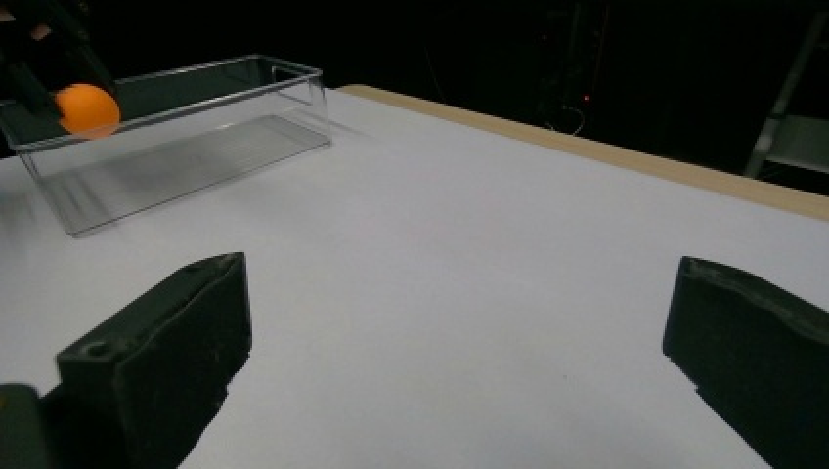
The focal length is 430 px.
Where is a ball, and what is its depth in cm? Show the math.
Pixel: (88, 108)
Edge pixels: (87, 85), (87, 137)
Apparent span = 137 - 85 = 52 px
True span ≈ 3.9 cm
Distance = focal length × true span / apparent span = 430 × 3.9 / 52 = 32.2 cm
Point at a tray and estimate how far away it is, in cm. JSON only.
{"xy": [294, 108], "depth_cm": 45.1}
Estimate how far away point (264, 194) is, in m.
0.383
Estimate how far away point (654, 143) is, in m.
1.331
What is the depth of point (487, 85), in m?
1.365
